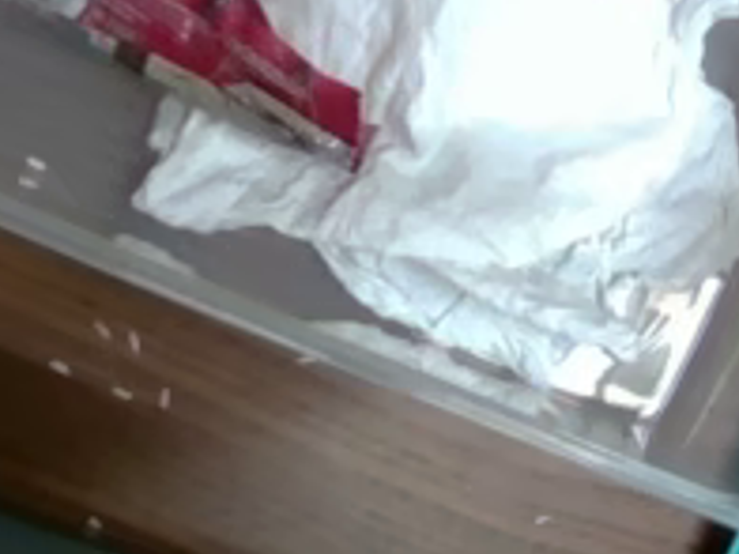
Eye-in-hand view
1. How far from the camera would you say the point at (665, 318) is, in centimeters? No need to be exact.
37
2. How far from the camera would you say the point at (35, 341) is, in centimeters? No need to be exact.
37
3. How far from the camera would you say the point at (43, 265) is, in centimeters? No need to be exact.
37
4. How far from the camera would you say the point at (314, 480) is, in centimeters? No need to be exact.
37
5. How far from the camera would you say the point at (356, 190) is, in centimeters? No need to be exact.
34
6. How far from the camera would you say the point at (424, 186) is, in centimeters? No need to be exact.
34
